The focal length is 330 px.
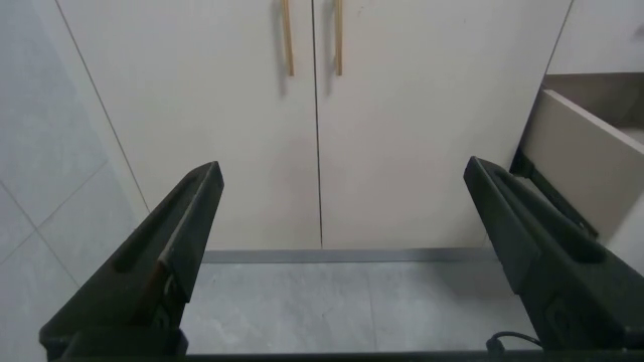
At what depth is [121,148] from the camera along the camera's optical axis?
656mm

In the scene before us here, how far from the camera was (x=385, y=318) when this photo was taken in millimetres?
834

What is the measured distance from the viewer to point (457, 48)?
0.545 meters

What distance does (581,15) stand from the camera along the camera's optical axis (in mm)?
515

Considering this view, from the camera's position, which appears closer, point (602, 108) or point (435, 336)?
point (602, 108)

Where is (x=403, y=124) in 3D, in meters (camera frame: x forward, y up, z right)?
(0.632, 0.118, 0.160)

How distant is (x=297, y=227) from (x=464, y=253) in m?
0.498

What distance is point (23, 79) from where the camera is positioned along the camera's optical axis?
48.1 cm

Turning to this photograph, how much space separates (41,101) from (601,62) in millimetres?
938

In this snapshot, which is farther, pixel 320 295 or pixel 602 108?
pixel 320 295

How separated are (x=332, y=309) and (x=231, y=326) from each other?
26.1 cm

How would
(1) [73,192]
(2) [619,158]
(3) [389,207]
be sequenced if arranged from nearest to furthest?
1. (2) [619,158]
2. (1) [73,192]
3. (3) [389,207]

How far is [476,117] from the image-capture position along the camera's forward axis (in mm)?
623

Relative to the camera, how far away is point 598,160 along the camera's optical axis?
0.490 meters

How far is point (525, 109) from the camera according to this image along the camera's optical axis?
612 mm

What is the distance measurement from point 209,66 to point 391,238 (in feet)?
1.895

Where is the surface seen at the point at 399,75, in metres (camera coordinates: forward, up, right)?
(0.573, 0.192, 0.140)

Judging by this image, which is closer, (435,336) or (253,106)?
(253,106)

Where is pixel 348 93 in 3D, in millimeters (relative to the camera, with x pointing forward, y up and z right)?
(593, 168, 51)

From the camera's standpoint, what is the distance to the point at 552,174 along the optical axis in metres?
0.588

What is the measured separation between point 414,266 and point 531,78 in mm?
569

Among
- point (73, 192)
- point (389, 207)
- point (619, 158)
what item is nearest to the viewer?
point (619, 158)

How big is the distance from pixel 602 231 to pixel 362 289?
0.556 meters
